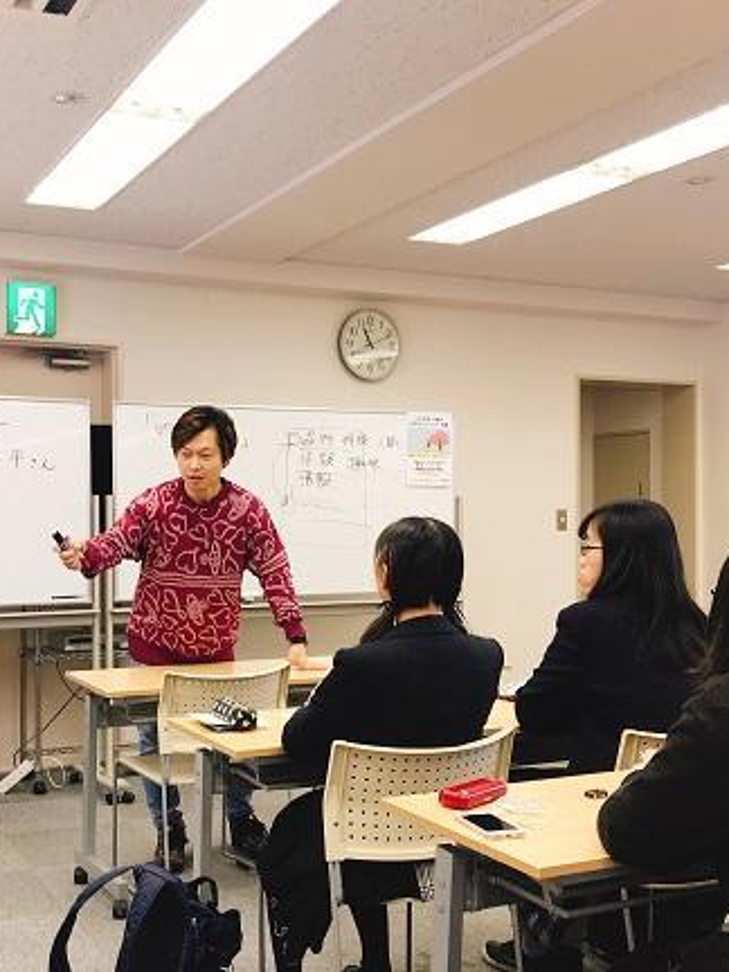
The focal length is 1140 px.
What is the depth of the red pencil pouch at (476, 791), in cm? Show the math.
Endpoints: (438, 802), (506, 786)
Real span ≈ 13.0 cm
Apparent span = √((506 − 438)² + (802 − 786)²) = 70 px
Distance = focal length × real span / apparent span = 1140 × 13.0 / 70 = 211.7 cm
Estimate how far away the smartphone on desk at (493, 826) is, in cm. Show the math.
Endpoints: (466, 813), (519, 836)
Real span ≈ 10.2 cm
Apparent span = √((519 − 466)² + (836 − 813)²) = 58 px
Distance = focal length × real span / apparent span = 1140 × 10.2 / 58 = 200.5 cm
